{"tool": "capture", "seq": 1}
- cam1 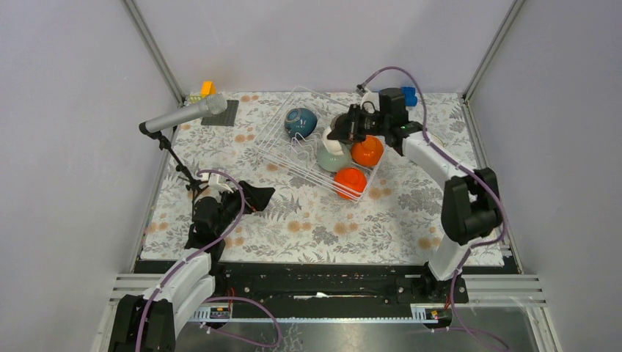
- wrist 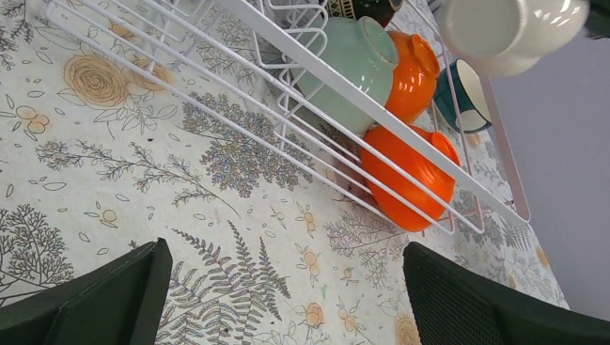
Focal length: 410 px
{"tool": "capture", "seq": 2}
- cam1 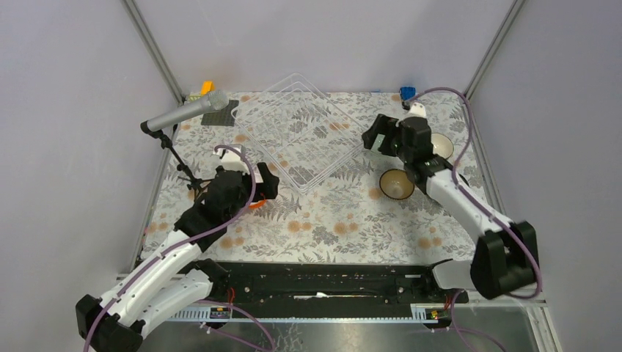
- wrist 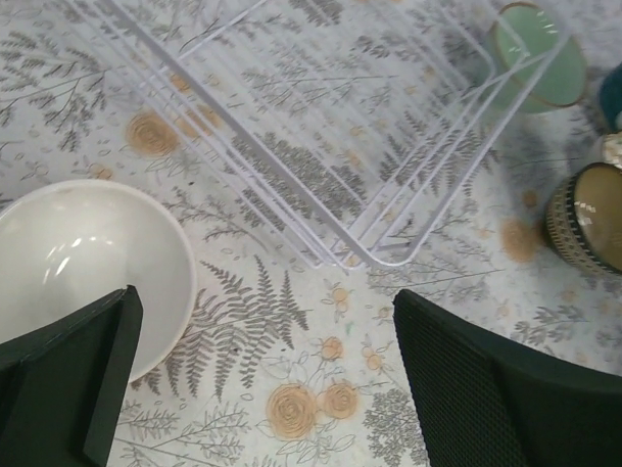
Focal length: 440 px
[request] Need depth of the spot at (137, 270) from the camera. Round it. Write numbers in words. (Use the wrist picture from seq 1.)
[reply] five inches
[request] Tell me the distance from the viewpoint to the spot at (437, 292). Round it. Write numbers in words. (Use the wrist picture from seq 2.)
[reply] sixteen inches
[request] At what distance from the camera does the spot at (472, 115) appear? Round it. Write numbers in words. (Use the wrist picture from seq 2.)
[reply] nineteen inches
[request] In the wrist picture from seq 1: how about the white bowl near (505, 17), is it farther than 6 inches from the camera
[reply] yep
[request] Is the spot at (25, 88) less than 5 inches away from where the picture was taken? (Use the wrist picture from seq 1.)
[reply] nope
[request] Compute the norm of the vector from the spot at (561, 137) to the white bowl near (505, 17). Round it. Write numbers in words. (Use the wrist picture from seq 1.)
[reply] twenty-four inches
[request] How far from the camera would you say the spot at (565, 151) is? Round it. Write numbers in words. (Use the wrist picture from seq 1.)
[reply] thirty inches
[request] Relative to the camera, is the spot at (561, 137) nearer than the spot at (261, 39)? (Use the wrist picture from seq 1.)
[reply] nope
